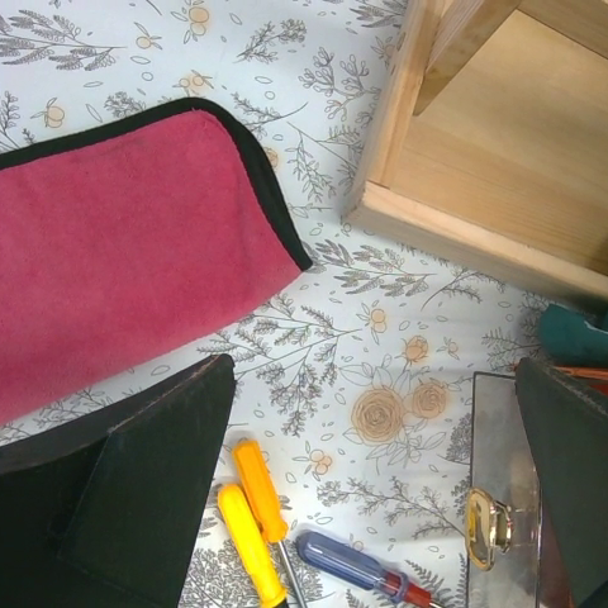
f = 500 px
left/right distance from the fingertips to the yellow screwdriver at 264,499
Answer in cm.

7.2 cm to the left

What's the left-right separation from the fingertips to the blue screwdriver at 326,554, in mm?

33 mm to the left

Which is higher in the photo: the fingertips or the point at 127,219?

The point at 127,219

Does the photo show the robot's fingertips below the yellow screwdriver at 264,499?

No

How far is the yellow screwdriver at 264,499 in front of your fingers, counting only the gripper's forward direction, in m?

Roughly 0.026 m

